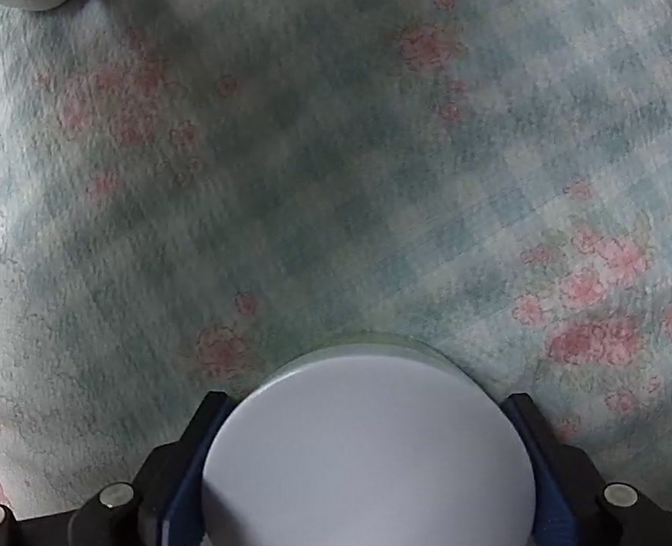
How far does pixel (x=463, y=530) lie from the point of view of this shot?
0.078 m
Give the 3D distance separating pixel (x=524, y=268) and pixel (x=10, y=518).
0.127 m
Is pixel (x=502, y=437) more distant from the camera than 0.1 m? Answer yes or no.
no
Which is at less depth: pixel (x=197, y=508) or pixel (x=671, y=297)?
pixel (x=197, y=508)
